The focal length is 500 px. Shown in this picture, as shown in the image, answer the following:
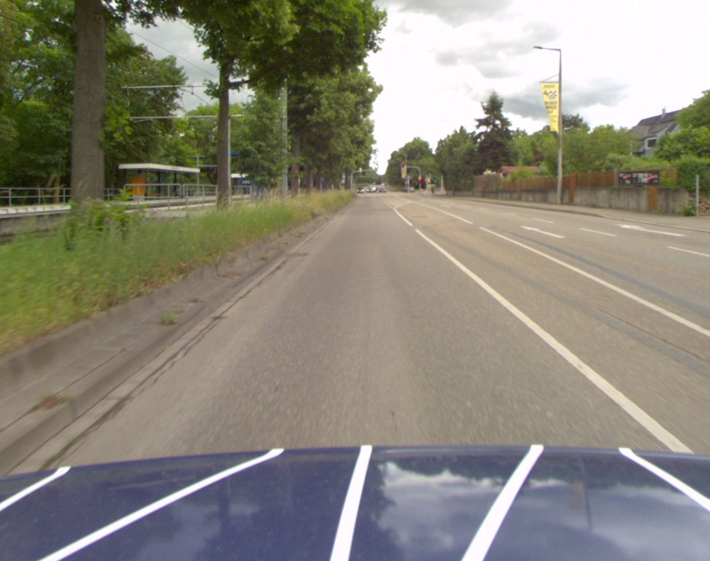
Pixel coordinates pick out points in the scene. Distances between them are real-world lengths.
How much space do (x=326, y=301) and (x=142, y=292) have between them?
8.85ft

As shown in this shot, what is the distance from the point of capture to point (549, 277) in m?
9.01

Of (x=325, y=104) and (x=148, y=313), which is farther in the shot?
(x=325, y=104)

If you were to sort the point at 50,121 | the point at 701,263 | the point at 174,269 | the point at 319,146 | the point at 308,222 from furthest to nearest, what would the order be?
1. the point at 319,146
2. the point at 50,121
3. the point at 308,222
4. the point at 701,263
5. the point at 174,269

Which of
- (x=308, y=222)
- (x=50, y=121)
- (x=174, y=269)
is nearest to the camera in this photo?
(x=174, y=269)

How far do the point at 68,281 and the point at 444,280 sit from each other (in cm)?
596

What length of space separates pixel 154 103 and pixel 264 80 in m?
25.9

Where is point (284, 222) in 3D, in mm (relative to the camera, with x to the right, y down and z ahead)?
(-2221, -1861, 15735)

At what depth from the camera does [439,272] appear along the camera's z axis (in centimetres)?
991

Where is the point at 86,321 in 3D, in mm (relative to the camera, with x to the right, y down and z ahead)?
(-2483, 350, 4859)

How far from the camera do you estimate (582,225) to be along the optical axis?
19.9 metres

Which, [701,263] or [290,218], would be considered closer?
[701,263]

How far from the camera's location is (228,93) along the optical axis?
15391mm

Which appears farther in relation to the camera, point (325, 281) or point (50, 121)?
point (50, 121)

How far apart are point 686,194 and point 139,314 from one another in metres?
23.5

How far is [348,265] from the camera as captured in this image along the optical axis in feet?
36.4

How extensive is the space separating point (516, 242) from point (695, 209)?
1256 centimetres

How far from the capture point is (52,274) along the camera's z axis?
5.20 metres

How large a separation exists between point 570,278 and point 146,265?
22.4 feet

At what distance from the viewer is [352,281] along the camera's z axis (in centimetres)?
927

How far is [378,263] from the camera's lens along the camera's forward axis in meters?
11.7

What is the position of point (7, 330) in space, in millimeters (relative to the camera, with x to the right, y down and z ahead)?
(-2779, 377, 4236)

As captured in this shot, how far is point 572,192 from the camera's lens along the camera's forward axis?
33.8 meters
